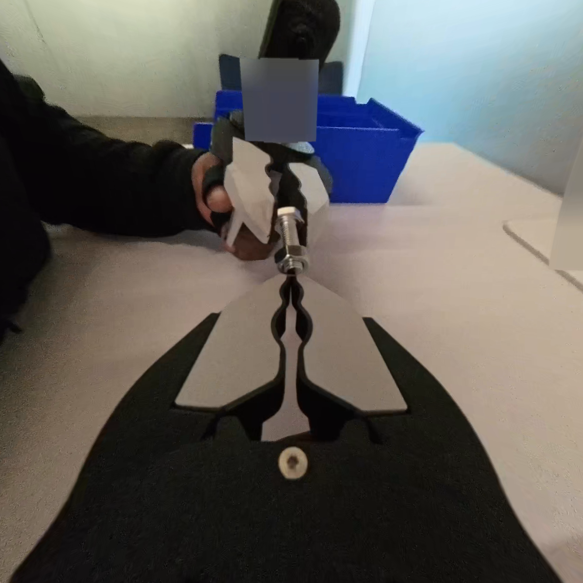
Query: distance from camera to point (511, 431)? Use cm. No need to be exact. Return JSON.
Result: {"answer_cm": 16}
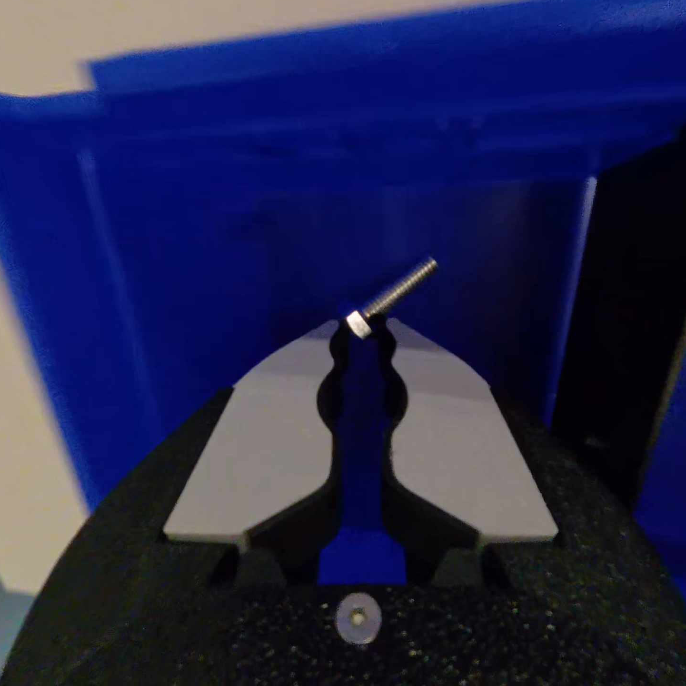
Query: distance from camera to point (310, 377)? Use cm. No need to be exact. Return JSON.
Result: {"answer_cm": 10}
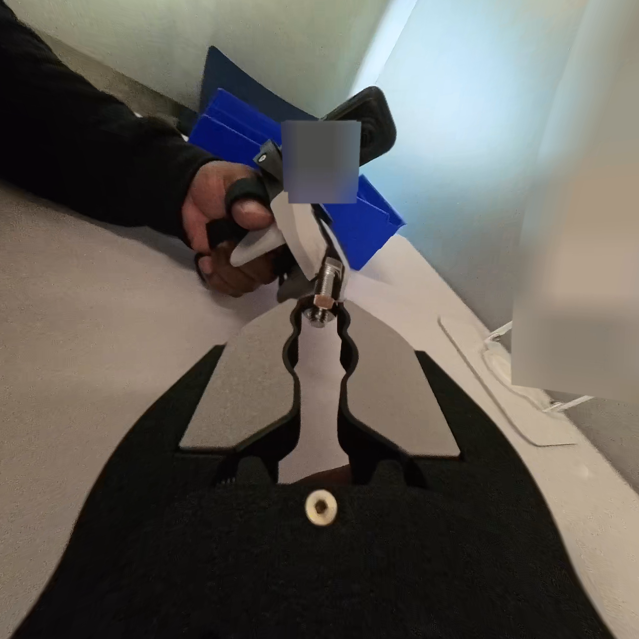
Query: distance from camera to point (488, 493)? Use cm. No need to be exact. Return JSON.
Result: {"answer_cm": 5}
